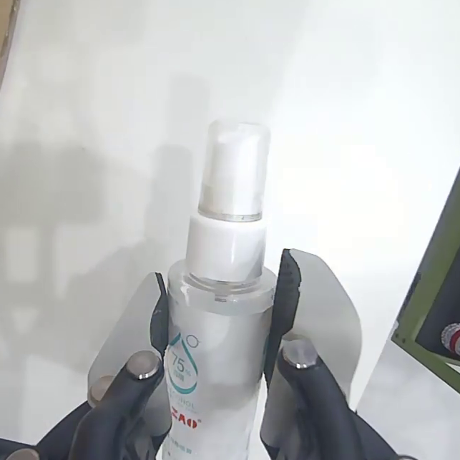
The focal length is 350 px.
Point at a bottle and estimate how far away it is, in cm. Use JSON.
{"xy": [219, 290], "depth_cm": 10.5}
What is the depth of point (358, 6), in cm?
15.5
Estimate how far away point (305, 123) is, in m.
0.17
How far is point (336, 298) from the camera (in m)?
0.10
